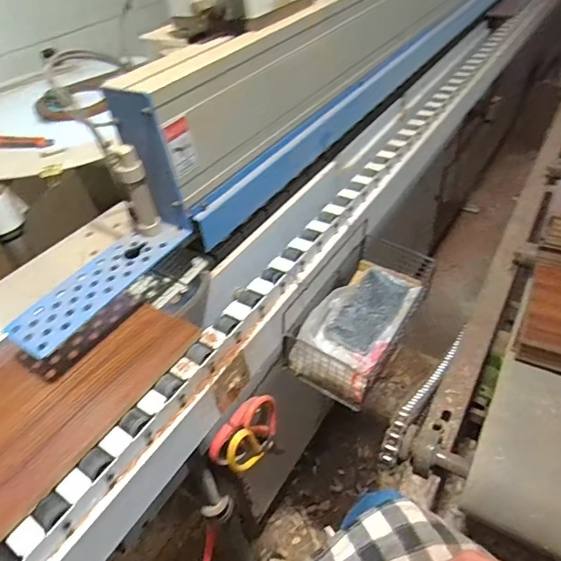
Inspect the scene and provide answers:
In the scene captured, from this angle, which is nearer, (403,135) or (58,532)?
(58,532)

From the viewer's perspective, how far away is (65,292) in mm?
507

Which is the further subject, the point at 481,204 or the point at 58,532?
the point at 481,204

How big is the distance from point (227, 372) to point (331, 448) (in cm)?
97.1

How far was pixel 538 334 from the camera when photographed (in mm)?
681

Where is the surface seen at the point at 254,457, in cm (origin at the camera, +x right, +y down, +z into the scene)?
(-3.7, 24.9, 61.7)

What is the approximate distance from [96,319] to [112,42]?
4.371ft

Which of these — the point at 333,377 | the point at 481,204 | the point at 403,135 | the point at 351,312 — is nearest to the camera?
the point at 333,377

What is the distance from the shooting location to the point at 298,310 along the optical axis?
642mm

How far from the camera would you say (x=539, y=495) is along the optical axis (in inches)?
23.04

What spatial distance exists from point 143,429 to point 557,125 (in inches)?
63.91

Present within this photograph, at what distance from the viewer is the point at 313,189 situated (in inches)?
31.85

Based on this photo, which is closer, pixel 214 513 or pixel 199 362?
pixel 199 362

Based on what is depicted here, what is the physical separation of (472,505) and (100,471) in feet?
1.588

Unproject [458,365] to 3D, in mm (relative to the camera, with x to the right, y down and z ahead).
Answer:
(334, 159, 824)

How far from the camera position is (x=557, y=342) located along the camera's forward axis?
67.9cm

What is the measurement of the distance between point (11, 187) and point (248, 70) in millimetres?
662

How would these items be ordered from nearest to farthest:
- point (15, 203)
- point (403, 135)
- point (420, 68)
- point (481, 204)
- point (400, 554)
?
point (400, 554)
point (403, 135)
point (15, 203)
point (420, 68)
point (481, 204)

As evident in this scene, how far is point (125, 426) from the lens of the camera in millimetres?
439

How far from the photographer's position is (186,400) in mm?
478

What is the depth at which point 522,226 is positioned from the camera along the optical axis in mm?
1108

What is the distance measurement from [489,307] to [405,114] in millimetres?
494

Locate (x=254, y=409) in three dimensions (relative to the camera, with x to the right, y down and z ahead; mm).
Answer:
(-34, 167, 569)
